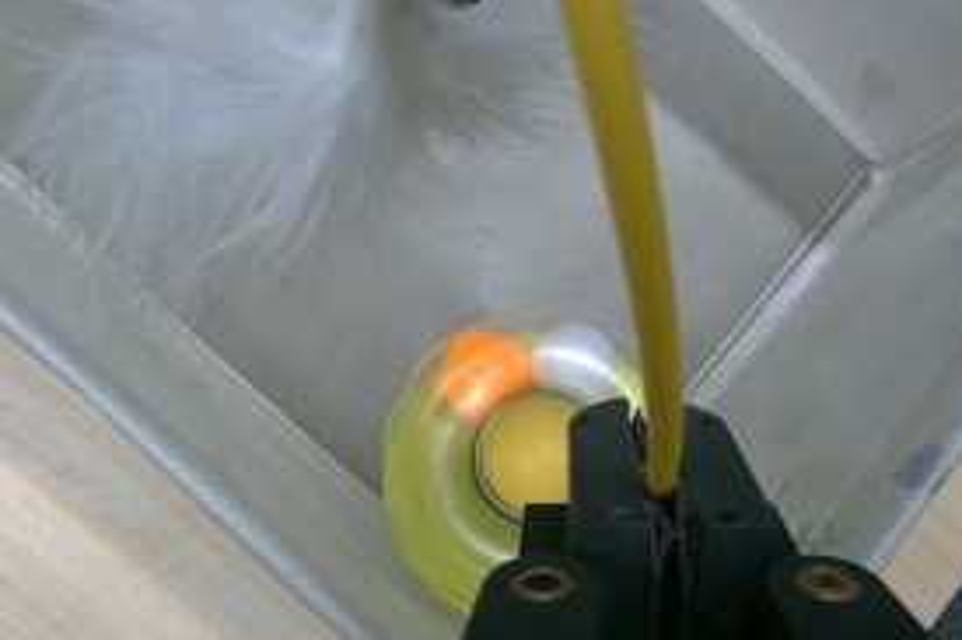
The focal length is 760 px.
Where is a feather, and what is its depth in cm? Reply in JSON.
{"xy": [243, 117], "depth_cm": 32.2}
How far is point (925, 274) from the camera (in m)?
0.227
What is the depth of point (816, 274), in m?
0.350
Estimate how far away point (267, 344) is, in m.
0.319
